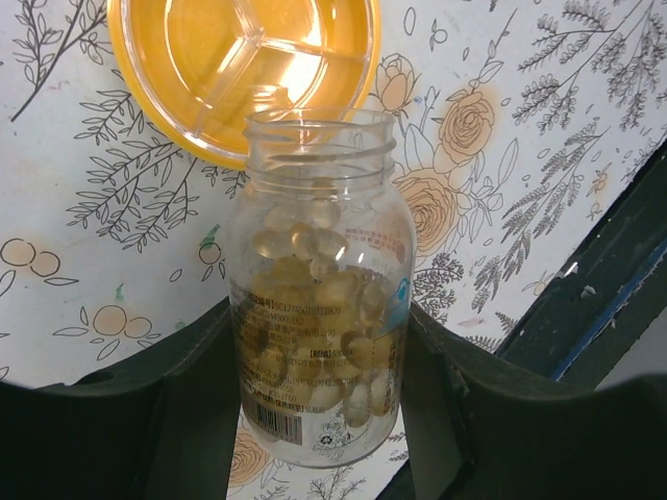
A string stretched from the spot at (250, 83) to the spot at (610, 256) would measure 9.4 in.
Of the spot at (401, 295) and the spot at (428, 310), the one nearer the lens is the spot at (401, 295).
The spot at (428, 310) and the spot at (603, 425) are 6.6 in apart.
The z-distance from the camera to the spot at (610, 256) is 9.8 in.
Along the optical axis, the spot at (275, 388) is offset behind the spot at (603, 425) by 2.5 in.
